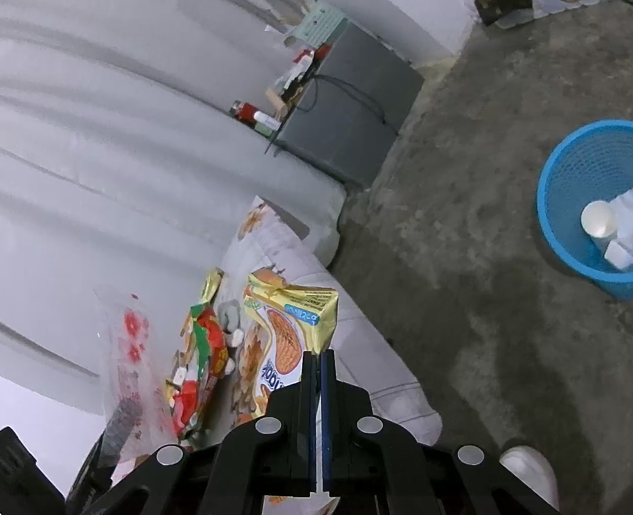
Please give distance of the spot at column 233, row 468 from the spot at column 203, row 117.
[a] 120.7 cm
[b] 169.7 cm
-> [a]
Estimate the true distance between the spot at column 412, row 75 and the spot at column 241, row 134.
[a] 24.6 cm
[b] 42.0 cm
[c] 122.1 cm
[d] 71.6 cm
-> [d]
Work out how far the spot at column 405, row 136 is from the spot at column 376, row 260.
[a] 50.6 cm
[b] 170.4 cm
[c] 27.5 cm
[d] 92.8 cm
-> [a]
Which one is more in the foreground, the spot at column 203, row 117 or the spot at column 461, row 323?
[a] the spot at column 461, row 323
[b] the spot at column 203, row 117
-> [a]
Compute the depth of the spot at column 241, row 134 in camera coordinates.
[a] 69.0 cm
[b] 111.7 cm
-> [b]
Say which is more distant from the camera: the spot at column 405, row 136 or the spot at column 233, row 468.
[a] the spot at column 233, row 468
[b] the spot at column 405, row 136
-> [b]
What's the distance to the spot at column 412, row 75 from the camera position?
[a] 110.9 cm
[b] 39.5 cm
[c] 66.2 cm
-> [a]
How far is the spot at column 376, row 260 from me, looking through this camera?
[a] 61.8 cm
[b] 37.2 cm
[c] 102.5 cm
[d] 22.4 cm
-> [c]
